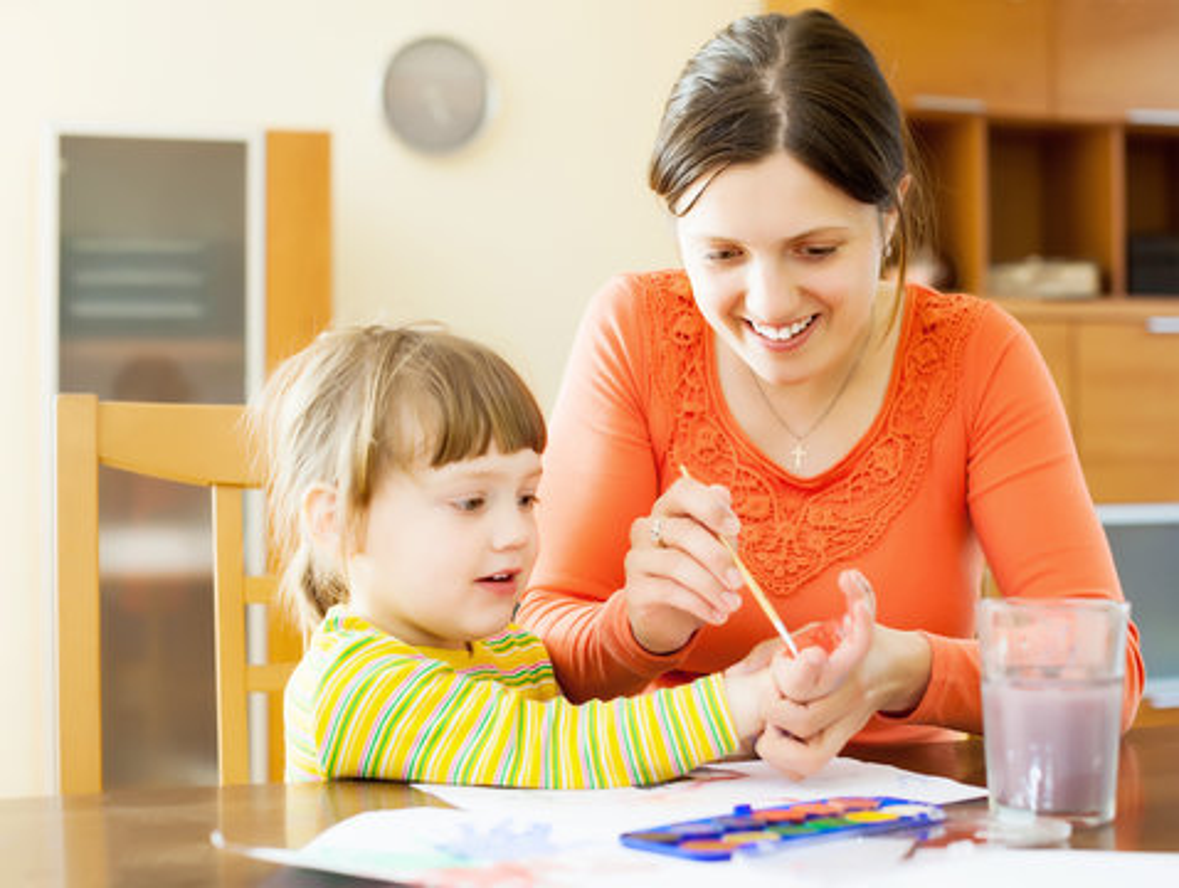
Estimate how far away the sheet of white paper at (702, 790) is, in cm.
146.0
